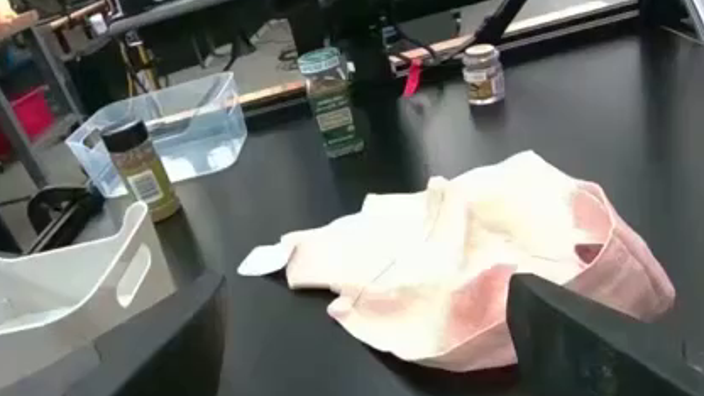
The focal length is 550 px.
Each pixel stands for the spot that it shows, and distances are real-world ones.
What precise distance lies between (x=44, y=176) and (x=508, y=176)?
2966 mm

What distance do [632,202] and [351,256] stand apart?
0.658ft

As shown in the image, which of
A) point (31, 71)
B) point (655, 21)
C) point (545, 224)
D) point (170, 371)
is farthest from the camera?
point (31, 71)

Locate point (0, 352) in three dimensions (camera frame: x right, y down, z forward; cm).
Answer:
(-20.4, 9.0, 30.5)

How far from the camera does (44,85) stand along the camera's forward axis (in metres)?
3.14

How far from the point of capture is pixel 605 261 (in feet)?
0.88

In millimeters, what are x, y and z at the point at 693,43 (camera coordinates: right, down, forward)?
(368, -168, 612)

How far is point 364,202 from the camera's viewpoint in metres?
0.49

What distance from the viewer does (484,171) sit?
471mm

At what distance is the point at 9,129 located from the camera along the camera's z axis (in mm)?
2665

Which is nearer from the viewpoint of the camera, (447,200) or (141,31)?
(447,200)

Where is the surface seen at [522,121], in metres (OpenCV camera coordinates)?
(0.167, -0.076, 0.553)

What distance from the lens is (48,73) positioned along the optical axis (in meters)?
3.12

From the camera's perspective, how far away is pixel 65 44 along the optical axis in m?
4.29

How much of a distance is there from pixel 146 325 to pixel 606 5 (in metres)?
0.82

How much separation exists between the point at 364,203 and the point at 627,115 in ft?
0.83

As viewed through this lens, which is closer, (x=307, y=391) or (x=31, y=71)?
(x=307, y=391)

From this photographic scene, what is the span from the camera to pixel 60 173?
3.21 m

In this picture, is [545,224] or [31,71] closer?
[545,224]

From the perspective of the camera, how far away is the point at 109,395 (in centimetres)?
6.0

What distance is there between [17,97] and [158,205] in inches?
114.74

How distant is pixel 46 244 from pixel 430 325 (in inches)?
17.28

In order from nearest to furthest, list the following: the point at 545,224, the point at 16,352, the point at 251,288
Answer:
1. the point at 16,352
2. the point at 545,224
3. the point at 251,288
